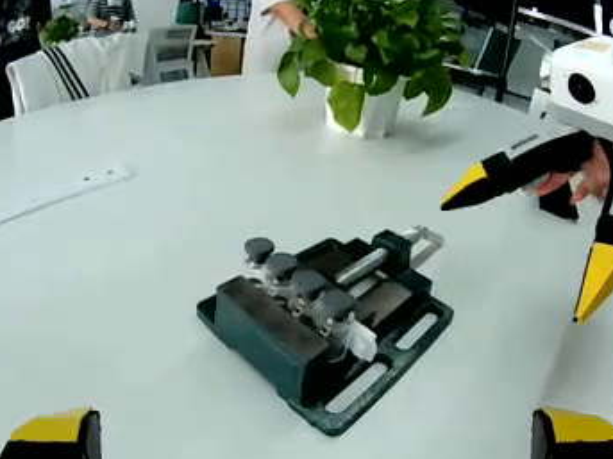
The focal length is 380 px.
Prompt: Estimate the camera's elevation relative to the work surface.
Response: 0.200 metres

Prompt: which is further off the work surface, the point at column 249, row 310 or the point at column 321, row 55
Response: the point at column 321, row 55

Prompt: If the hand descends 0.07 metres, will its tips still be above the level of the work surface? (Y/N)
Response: Y

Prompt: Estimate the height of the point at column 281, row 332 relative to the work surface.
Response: 0.043 metres

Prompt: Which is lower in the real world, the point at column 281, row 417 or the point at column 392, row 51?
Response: the point at column 281, row 417

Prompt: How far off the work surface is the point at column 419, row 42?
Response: 0.200 metres

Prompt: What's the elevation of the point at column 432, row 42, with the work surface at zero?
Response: 0.205 metres

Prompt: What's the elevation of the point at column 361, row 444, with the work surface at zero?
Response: 0.000 metres

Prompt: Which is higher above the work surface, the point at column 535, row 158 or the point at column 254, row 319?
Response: the point at column 535, row 158

